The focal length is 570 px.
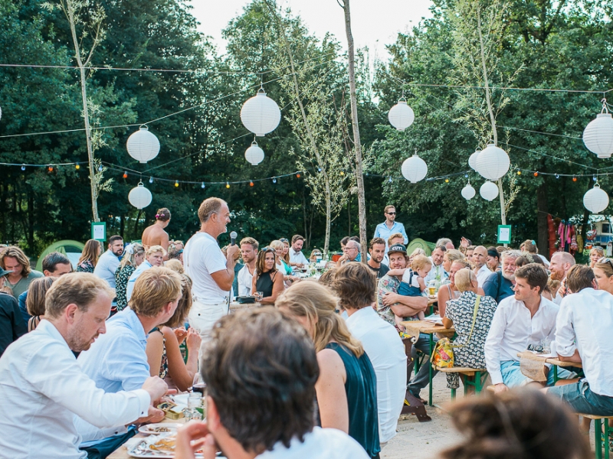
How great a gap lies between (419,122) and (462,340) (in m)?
15.3

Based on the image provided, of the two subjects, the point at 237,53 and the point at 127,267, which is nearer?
the point at 127,267

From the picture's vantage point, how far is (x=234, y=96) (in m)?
23.6

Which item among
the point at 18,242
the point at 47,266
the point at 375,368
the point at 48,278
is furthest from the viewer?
the point at 18,242

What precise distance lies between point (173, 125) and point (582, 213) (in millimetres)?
16246

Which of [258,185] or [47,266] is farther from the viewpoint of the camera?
[258,185]

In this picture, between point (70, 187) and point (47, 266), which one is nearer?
point (47, 266)

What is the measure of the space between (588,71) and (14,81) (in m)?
17.4

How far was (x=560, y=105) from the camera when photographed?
16.9 m

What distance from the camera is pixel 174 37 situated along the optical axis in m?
22.7

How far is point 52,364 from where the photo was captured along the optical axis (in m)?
2.07

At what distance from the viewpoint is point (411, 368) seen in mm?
5682

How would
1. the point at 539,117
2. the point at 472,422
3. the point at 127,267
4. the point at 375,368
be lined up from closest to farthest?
the point at 472,422, the point at 375,368, the point at 127,267, the point at 539,117

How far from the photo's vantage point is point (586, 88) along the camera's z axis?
1769 cm

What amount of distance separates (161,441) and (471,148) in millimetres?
17641

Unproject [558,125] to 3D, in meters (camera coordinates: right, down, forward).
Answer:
(7.63, -3.15, 17.17)

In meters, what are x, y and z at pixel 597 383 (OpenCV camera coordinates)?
(1.70, 0.90, 3.31)

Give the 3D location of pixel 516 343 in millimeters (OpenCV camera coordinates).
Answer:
(1567, 851, 4239)

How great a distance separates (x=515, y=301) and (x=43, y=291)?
3.22 m

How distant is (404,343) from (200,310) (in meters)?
2.12

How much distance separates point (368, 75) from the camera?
23927 mm

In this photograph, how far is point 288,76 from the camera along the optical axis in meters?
17.9

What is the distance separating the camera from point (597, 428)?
3.68m
